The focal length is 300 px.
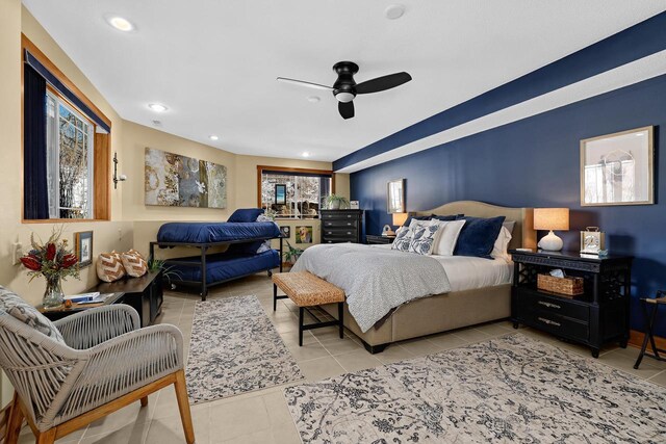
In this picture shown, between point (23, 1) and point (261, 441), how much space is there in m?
3.28

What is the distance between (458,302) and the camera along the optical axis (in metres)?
2.99

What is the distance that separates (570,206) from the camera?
3219 mm

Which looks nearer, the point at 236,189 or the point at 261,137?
the point at 261,137

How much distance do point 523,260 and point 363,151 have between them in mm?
3900

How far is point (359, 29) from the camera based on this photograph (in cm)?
234

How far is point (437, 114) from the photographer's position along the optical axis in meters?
4.23

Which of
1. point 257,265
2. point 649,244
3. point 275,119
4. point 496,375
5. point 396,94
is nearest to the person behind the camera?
point 496,375

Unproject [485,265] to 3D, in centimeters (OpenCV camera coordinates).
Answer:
(162, 46, 320)

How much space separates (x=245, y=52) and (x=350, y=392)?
289 centimetres

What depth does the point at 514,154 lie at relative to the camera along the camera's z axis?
12.5ft

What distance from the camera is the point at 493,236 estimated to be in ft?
11.2

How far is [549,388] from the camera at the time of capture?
2062 mm

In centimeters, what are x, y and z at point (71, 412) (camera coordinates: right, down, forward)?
(-110, 80, 126)

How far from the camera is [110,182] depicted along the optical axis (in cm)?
394

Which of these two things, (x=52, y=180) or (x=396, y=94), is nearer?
(x=52, y=180)

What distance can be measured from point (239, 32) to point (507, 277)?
3.53m

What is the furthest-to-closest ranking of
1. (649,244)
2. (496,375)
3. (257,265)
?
(257,265)
(649,244)
(496,375)

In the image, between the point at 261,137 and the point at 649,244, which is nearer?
the point at 649,244

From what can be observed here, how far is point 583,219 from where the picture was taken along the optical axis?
10.2 feet

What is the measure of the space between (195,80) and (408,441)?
3660 mm

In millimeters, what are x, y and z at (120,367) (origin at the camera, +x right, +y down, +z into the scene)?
(-985, 675, 1393)

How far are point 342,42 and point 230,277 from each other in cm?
367
